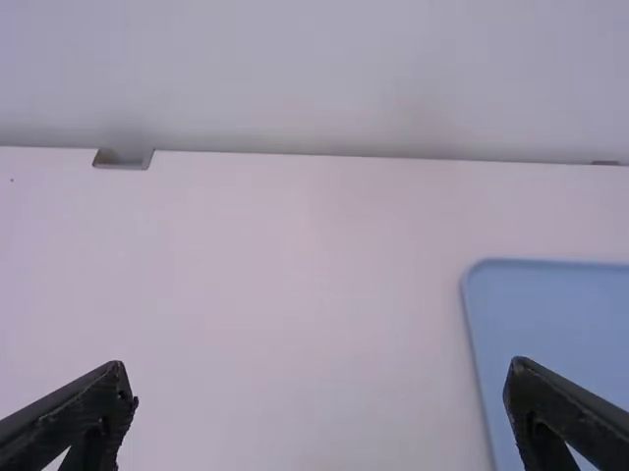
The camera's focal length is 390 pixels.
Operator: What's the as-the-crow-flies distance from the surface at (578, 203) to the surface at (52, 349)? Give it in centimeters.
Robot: 53.6 cm
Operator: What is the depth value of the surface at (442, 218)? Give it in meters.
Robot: 0.405 m
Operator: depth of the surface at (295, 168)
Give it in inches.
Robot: 17.2 in
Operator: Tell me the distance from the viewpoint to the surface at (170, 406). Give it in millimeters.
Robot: 294 mm
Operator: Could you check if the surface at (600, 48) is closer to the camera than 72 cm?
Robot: Yes
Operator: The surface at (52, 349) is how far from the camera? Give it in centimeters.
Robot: 31.5 cm
